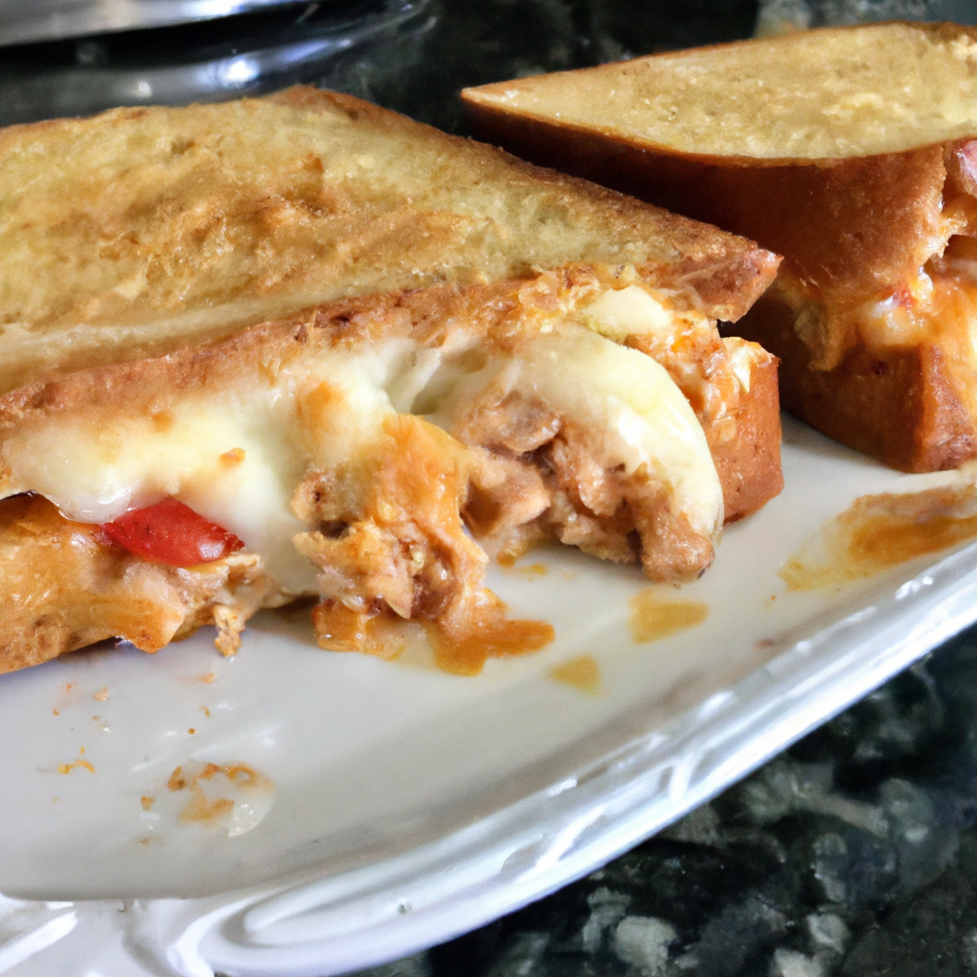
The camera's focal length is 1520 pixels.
Operator: Please tell me the depth of the red pepper piece at (172, 534) as seen from the camera.
Robot: About 22 cm
Operator: Please tell me the depth of the spot at pixel (289, 376) as seen from the camera.
Robot: About 22 cm
Operator: Please tell me the depth of the spot at pixel (46, 742) as seen from the camera.
Robot: About 22 cm
